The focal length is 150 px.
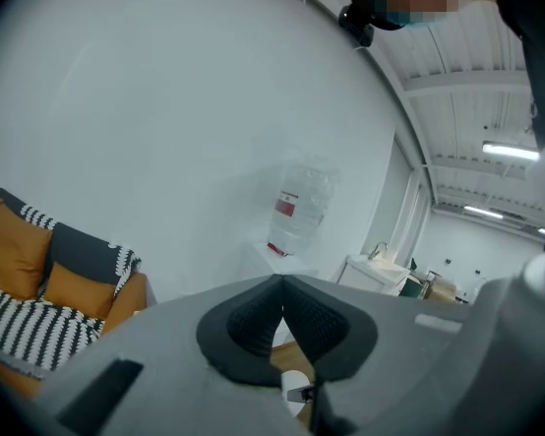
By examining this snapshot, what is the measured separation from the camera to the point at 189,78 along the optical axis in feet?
1.563

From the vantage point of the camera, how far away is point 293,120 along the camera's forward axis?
758 millimetres

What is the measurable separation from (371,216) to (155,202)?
6.001ft

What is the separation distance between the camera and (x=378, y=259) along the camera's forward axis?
177.1 cm

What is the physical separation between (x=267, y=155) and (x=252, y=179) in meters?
0.157

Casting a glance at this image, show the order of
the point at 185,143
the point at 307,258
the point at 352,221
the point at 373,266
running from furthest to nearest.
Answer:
the point at 373,266 → the point at 352,221 → the point at 307,258 → the point at 185,143

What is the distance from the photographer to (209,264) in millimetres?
798

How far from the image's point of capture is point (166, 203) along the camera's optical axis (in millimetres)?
624

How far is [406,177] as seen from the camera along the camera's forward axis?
7.427ft

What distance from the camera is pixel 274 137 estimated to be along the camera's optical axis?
74.4cm

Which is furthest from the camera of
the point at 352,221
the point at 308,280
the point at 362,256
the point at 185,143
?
the point at 362,256

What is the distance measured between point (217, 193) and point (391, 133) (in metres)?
1.972

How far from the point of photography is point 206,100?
550mm

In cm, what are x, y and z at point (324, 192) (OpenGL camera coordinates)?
(24.9, 12.2, -68.3)

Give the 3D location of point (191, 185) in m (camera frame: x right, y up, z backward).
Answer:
(-0.385, 0.148, -0.649)

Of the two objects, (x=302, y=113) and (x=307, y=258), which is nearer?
(x=302, y=113)

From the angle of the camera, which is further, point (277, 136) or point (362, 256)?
point (362, 256)

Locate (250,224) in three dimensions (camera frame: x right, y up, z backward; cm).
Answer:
(-12.5, -3.9, -83.6)

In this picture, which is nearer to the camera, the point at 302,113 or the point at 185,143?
the point at 185,143

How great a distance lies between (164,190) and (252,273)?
59.0 centimetres

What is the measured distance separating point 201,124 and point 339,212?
112.1 cm

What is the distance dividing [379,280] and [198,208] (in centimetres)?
147.8

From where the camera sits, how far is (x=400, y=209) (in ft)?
7.907
